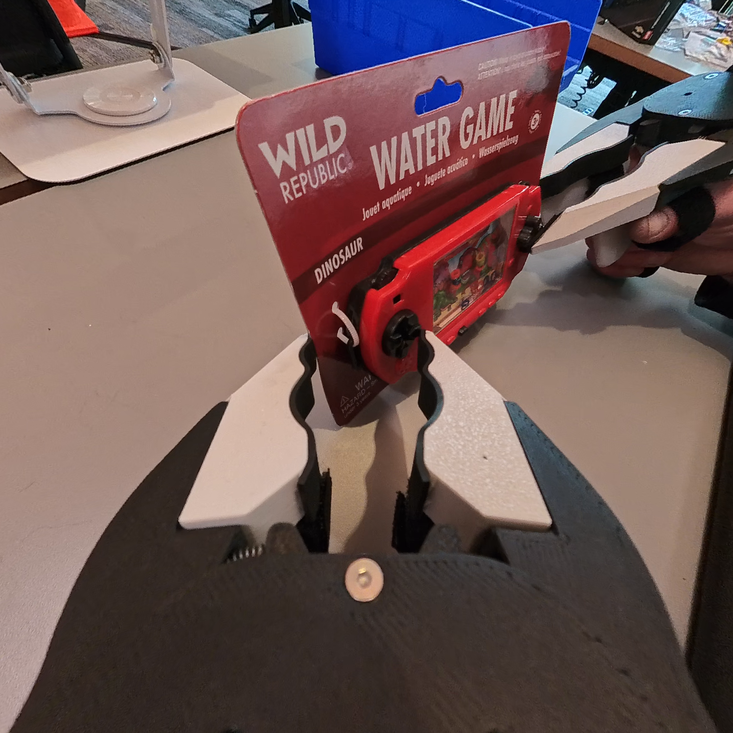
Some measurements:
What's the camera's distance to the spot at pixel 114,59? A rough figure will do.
75 inches
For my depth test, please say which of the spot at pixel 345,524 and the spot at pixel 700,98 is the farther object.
The spot at pixel 700,98
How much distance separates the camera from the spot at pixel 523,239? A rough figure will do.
7 inches
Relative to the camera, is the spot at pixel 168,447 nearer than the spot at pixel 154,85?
Yes
